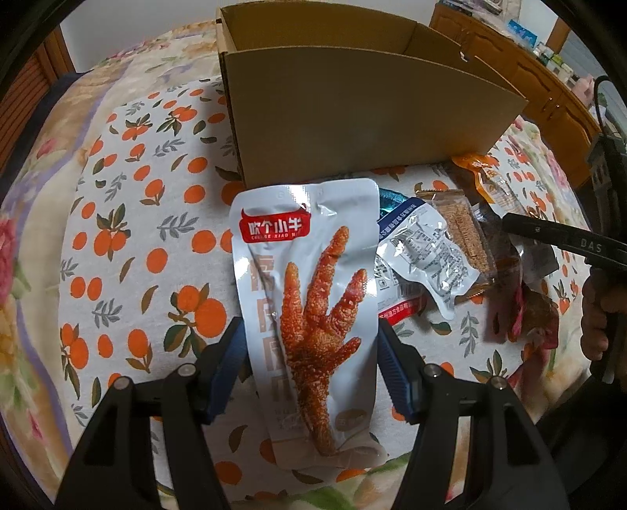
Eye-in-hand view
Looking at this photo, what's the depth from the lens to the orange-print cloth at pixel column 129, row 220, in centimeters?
17.4 cm

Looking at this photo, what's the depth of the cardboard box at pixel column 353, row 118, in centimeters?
14.3 cm

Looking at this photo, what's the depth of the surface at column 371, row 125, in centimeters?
15.4 cm

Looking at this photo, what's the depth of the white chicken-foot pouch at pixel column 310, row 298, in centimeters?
10.9 cm

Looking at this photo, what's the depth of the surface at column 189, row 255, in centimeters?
16.9 cm

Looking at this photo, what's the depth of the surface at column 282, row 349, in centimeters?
11.4 cm

